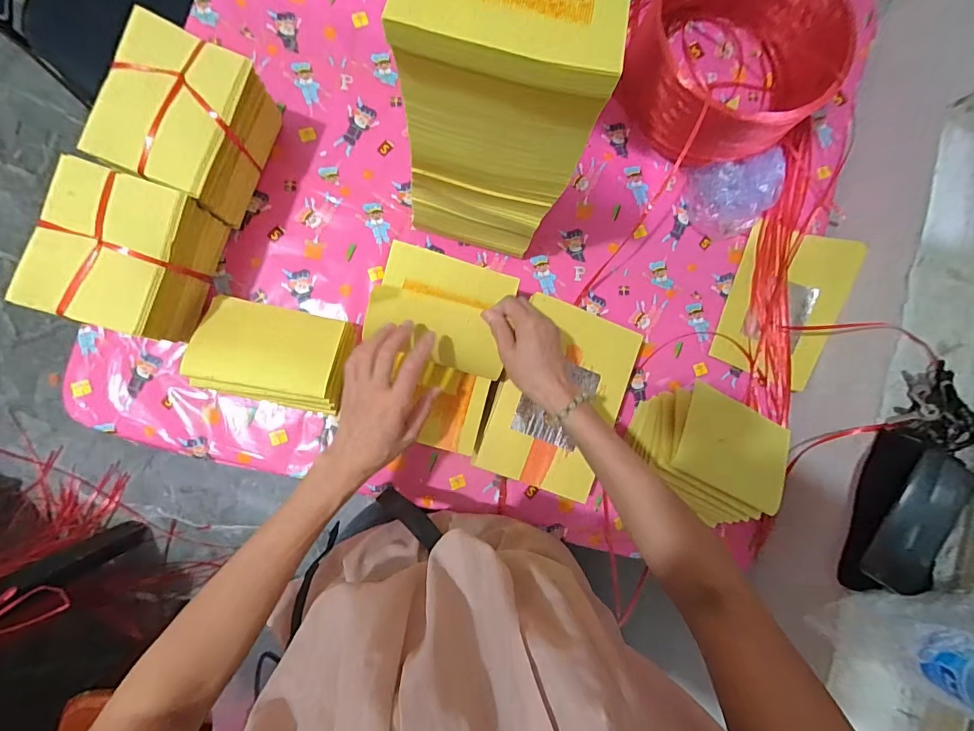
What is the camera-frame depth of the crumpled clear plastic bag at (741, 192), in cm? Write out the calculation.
Opposite edges: (684, 200), (786, 172)
Real size across the line of sight ≈ 15.7 cm
Size in the image = sqrt((786 - 684)^2 + (200 - 172)^2) = 106 px
Focal length ≈ 440 px
Depth = focal length * real size / size in the image = 440 * 15.7 / 106 = 65.2 cm
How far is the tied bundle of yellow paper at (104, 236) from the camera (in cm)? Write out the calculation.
Opposite edges: (33, 229), (210, 288)
Real size across the line of sight ≈ 21.5 cm
Size in the image = sqrt((210 - 33)^2 + (288 - 229)^2) = 187 px
Depth = focal length * real size / size in the image = 440 * 21.5 / 187 = 50.6 cm
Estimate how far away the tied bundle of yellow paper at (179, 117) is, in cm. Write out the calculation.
Opposite edges: (105, 79), (268, 159)
Real size across the line of sight ≈ 21.7 cm
Size in the image = sqrt((268 - 105)^2 + (159 - 79)^2) = 182 px
Depth = focal length * real size / size in the image = 440 * 21.7 / 182 = 52.5 cm
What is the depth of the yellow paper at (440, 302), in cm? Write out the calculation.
Opposite edges: (363, 323), (502, 369)
Real size across the line of sight ≈ 16.8 cm
Size in the image = sqrt((502 - 363)^2 + (369 - 323)^2) = 146 px
Depth = focal length * real size / size in the image = 440 * 16.8 / 146 = 50.6 cm
